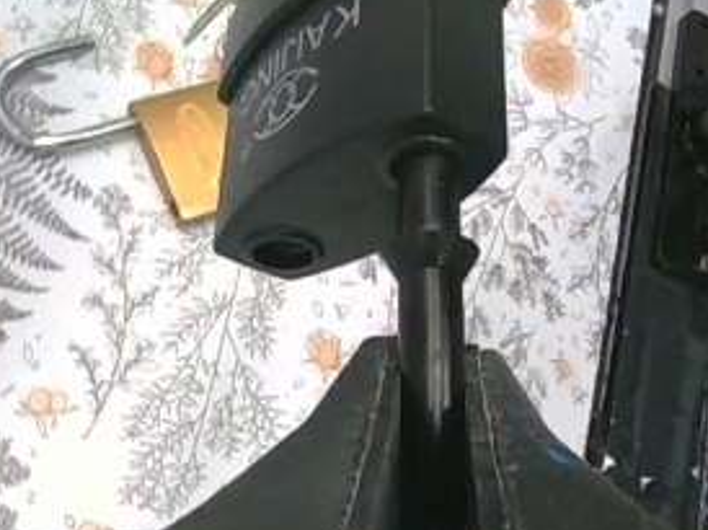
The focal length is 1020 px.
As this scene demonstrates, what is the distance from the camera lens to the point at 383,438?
108 mm

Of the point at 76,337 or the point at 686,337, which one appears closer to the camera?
the point at 76,337

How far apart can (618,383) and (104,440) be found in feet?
0.908

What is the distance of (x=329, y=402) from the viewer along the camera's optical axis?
0.117m

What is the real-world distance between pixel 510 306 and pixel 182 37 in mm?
226

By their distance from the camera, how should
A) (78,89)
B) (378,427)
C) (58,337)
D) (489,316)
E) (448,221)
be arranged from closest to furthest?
(378,427), (448,221), (58,337), (78,89), (489,316)

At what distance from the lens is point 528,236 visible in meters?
0.571

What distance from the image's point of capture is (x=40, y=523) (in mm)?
441

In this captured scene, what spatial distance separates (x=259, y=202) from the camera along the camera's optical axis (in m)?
0.153

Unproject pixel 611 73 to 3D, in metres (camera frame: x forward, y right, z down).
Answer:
(0.633, 0.165, -0.122)

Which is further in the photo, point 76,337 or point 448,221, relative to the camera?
point 76,337

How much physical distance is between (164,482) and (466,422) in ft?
1.201

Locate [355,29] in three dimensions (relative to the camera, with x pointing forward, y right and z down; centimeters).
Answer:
(14.6, 0.0, -3.4)

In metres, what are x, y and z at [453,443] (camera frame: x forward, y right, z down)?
(0.124, 0.012, 0.022)

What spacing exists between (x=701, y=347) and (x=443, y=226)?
49.5 cm

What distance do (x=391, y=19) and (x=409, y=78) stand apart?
0.039ft

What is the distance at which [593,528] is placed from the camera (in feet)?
0.265

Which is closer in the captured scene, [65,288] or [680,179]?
[65,288]

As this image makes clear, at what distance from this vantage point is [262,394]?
491 mm

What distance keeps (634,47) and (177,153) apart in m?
0.319

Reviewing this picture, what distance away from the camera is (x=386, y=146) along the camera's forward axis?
0.138m

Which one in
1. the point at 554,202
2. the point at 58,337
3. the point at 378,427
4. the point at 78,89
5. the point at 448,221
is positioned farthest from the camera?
the point at 554,202

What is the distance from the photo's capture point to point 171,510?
460mm
